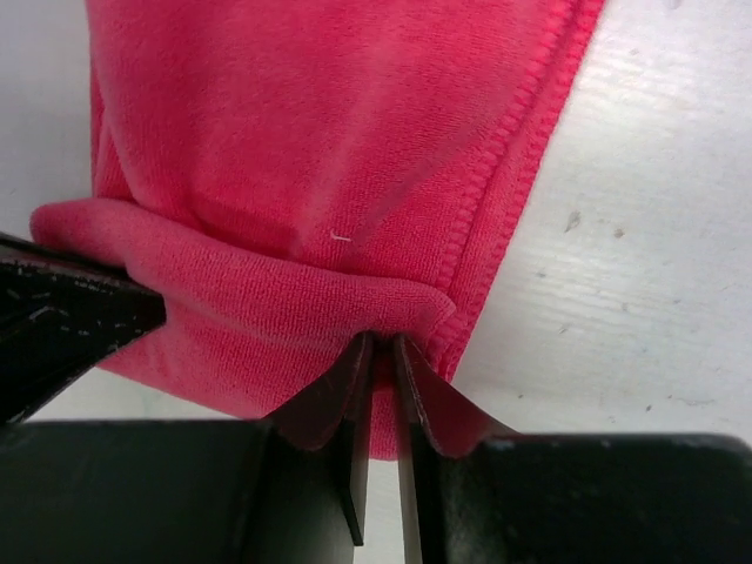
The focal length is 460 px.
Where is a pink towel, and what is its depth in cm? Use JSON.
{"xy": [314, 167], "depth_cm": 14.4}
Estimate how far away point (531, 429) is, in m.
0.179
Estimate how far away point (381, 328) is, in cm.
14.7
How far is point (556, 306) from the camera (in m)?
0.160
